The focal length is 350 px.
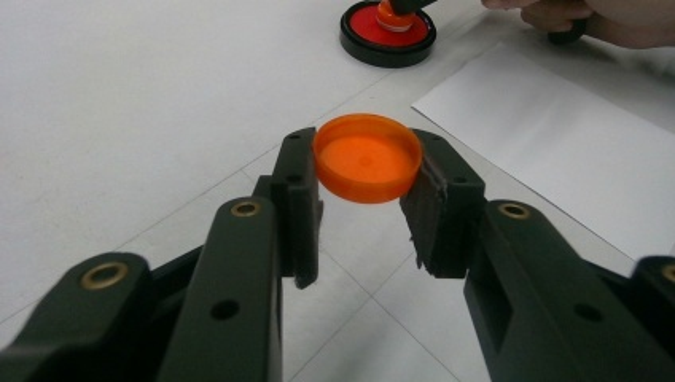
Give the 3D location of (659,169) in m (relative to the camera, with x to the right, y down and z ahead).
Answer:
(0.186, -0.013, 0.198)

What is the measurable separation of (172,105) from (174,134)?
0.078ft

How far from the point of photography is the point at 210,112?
203mm

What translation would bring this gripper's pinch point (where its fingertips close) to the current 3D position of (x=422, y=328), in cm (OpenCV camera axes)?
(3.0, 6.0, 3.2)

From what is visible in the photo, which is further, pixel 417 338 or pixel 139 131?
pixel 139 131

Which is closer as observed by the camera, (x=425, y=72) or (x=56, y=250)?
(x=56, y=250)

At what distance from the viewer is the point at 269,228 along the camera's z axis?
7.2 centimetres

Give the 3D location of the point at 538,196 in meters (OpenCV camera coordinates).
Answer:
(0.106, 0.003, 0.182)

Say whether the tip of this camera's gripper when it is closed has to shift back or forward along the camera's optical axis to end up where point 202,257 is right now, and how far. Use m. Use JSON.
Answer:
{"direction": "back", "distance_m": 0.044}

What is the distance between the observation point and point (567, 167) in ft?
0.64

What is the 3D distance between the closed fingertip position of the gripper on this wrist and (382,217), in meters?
0.07

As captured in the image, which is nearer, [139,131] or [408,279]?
[408,279]

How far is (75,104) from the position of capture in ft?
0.66

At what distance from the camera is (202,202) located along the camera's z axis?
168 mm

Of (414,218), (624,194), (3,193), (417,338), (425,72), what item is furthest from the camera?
(425,72)

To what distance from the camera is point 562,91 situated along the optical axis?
23.4cm

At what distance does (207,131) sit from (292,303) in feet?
0.36

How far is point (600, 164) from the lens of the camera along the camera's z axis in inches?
7.78

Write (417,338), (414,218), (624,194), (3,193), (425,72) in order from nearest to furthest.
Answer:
(414,218) < (417,338) < (3,193) < (624,194) < (425,72)

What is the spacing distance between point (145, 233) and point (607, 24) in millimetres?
322

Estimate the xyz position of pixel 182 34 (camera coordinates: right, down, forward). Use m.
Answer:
(-0.111, -0.113, 0.246)

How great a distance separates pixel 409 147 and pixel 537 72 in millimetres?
199

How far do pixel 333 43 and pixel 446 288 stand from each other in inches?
7.37

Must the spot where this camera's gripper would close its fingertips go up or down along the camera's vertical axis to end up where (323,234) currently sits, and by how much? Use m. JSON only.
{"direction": "down", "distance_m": 0.025}

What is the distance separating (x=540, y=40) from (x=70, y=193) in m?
0.33

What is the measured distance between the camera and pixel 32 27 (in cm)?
23.8

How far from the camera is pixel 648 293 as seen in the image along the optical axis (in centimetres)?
6.2
